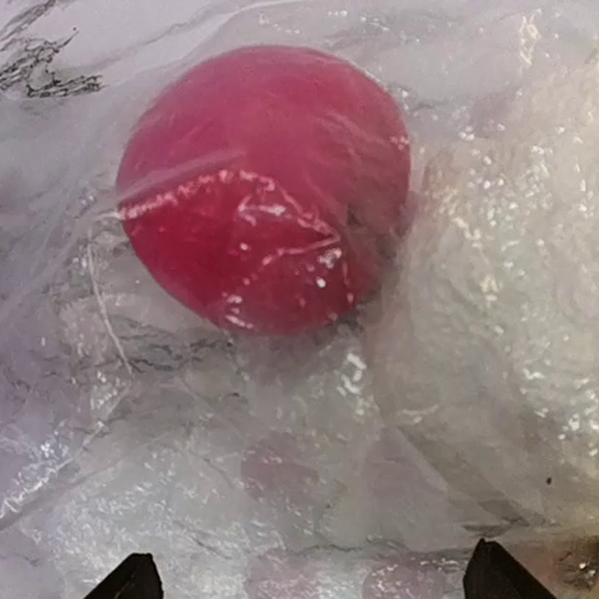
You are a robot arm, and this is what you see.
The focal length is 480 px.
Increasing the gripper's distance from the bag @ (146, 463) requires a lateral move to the right.
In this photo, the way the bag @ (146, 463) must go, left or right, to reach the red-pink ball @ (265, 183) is right.
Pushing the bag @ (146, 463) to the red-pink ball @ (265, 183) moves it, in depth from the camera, closer
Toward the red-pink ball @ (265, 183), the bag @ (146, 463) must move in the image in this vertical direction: up.
